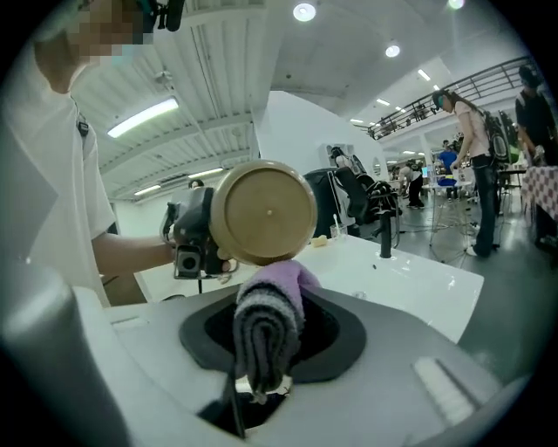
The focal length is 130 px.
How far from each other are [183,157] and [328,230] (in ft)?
13.396

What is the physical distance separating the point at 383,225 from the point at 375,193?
3.051ft

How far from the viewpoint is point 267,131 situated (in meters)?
1.880

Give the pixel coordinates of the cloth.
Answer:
(269, 319)

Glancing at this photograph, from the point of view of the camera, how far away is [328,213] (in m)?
1.629

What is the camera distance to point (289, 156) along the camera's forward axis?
2695 mm

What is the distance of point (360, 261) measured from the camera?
0.459 meters

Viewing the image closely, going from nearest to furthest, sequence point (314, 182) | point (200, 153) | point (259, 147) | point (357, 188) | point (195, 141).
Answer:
1. point (357, 188)
2. point (314, 182)
3. point (259, 147)
4. point (195, 141)
5. point (200, 153)

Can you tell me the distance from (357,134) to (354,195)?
3129 millimetres

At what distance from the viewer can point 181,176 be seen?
420.3 centimetres

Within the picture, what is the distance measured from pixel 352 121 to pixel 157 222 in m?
11.633

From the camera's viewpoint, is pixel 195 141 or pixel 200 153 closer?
pixel 195 141

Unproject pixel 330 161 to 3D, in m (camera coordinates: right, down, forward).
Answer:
(1.289, -1.316, 2.801)

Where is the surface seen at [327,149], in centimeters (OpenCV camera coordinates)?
(121.5, -160.9, 276.8)

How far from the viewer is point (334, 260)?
524mm

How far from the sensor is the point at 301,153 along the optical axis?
108.76 inches

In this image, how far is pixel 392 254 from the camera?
409 millimetres

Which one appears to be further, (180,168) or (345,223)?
(180,168)
